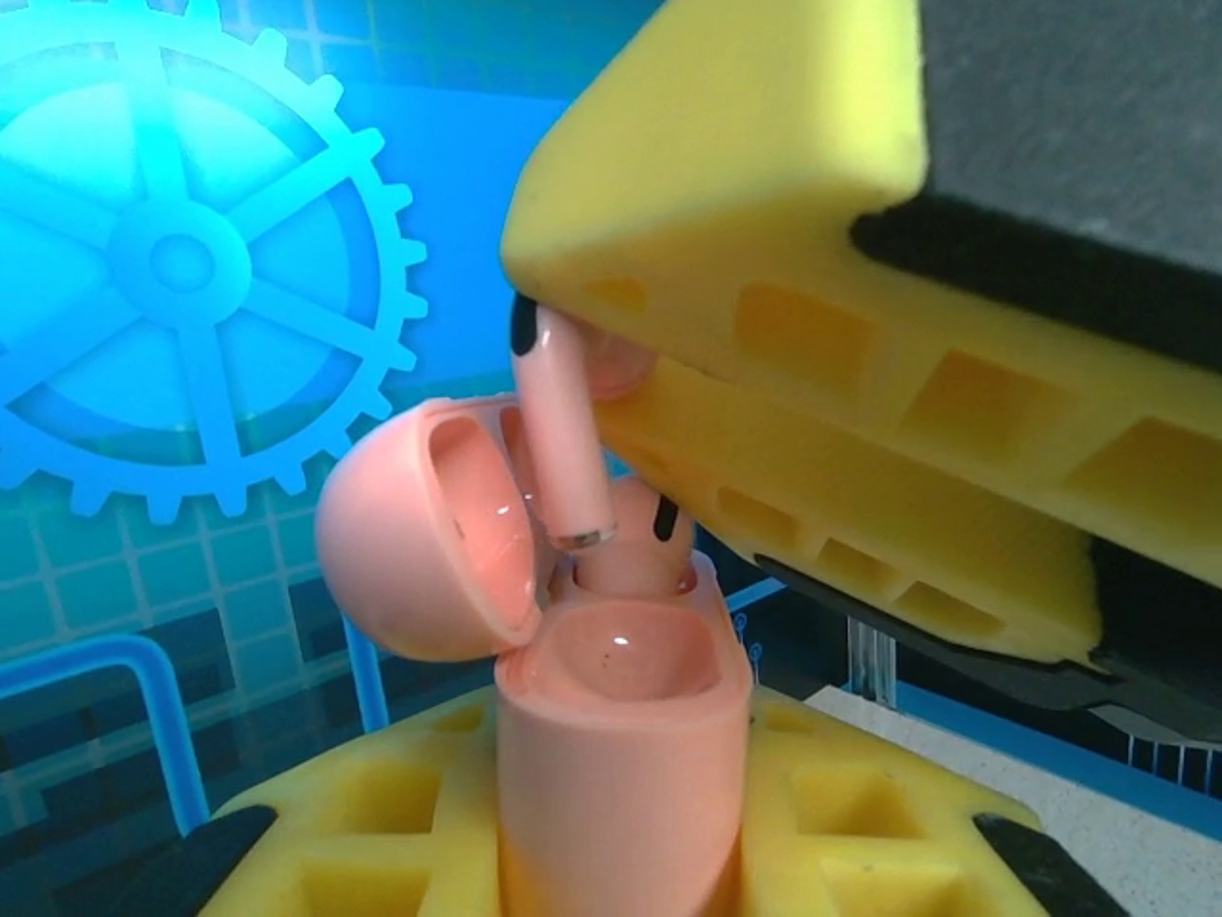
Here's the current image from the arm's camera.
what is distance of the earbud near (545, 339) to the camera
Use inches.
I'd say 2.5 inches.
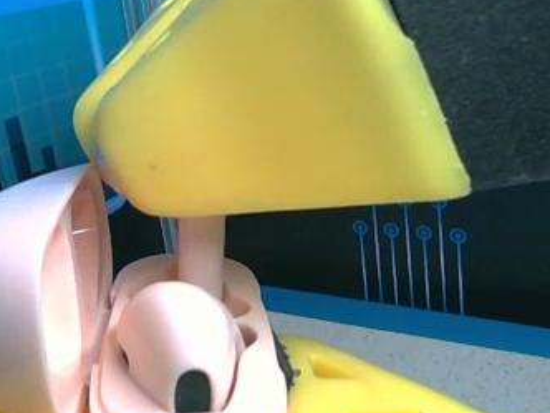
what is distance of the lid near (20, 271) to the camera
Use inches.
I'd say 2.8 inches.
